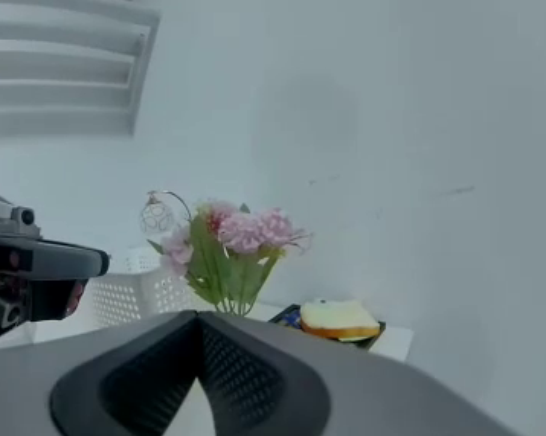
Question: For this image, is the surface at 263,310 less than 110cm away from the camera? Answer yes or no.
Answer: Yes

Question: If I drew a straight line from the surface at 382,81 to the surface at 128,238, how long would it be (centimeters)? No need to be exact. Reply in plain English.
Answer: About 123cm apart.

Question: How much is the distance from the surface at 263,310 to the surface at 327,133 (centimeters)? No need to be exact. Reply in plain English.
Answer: Best guess: 46cm.

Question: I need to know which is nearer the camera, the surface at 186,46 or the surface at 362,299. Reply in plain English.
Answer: It looks like the surface at 362,299 is nearer.

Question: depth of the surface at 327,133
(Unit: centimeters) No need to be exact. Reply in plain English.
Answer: Close to 49cm.

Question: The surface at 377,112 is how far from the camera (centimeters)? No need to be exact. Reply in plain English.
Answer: Estimated at 42cm.

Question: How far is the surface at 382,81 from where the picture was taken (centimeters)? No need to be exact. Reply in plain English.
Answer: Somewhere near 40cm.

